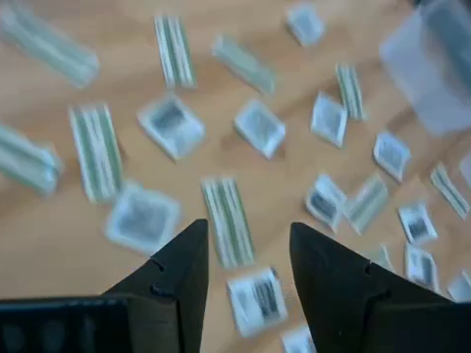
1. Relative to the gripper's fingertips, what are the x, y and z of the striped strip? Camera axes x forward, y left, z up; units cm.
(18.4, 0.8, -1.7)
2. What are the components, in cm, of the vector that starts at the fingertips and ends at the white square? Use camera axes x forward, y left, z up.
(16.1, 7.8, -1.4)
